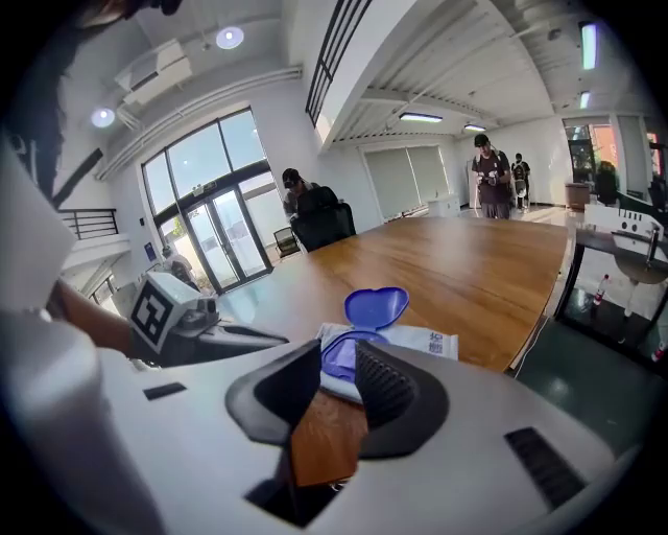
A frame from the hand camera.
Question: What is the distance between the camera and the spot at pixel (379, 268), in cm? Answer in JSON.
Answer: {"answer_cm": 48.1}

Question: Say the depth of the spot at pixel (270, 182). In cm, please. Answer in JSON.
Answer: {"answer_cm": 370.3}

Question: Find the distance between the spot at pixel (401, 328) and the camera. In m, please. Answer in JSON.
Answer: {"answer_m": 0.199}

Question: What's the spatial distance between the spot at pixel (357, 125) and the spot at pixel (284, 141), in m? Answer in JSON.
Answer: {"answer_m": 1.792}

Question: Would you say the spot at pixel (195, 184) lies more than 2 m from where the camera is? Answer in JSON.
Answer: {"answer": true}

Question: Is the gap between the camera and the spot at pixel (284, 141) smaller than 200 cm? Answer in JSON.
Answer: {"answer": false}

